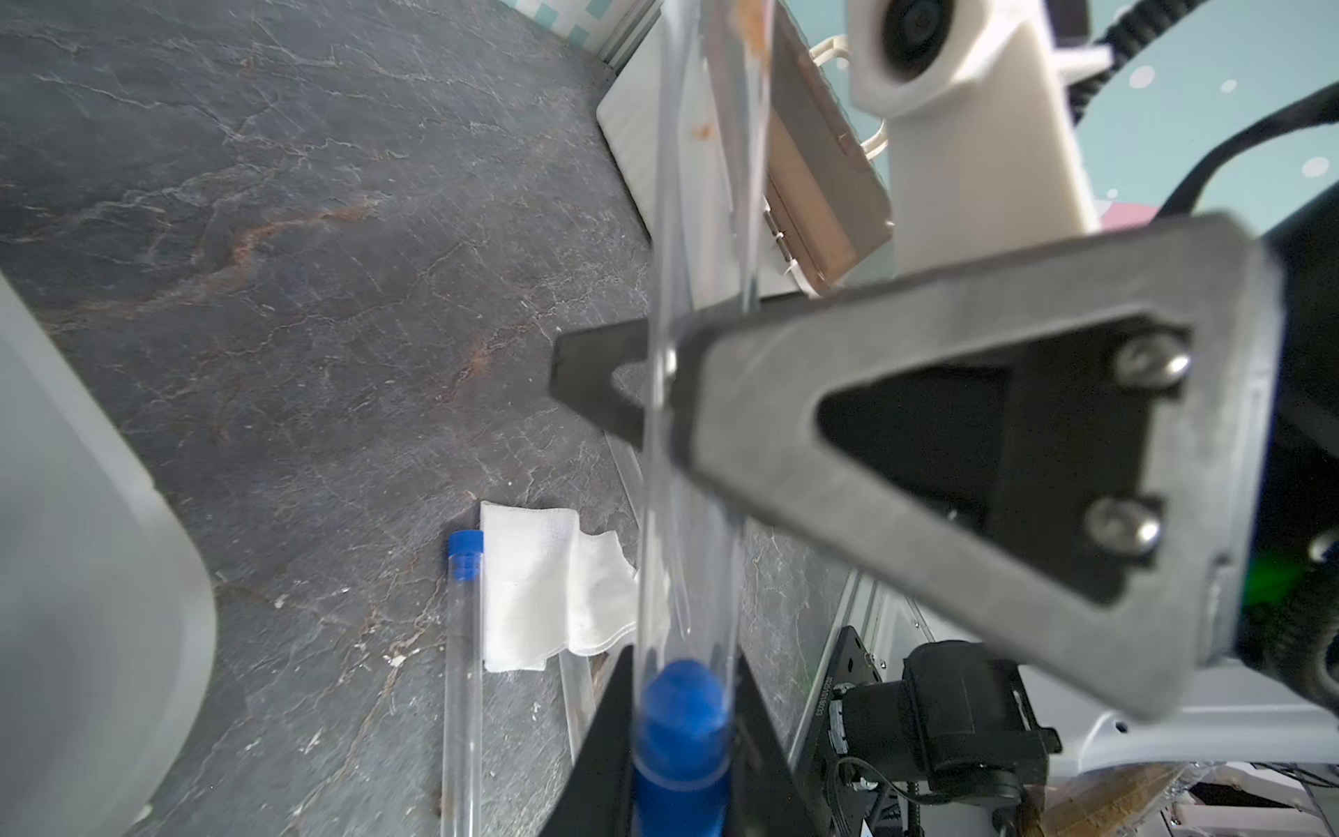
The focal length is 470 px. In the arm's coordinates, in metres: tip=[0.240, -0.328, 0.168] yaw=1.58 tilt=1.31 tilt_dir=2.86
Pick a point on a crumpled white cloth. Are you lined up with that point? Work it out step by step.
Crumpled white cloth: at (556, 586)
Going straight down, the gripper lands at: (375, 749)
Offset right in the picture ≈ 0.057 m
Offset up in the picture ≈ 0.068 m
Picture right, in the arm's axes = (cos(yaw), sin(yaw)) = (cos(1.58), sin(1.58)) = (-0.009, 1.000)
Picture up, in the arm's axes = (-sin(yaw), cos(yaw)) = (-1.000, -0.009)
Move = offset right × picture right + offset up × picture up = 0.057 × (-0.009, 1.000) + 0.068 × (-1.000, -0.009) = (-0.069, 0.056) m
Goal = tip + move = (0.240, -0.328) + (-0.069, 0.056) = (0.171, -0.272) m
Length of the move = √((-0.069)² + 0.056²) = 0.089 m
Lined up (within 0.02 m)? 0.089 ≥ 0.02, so no
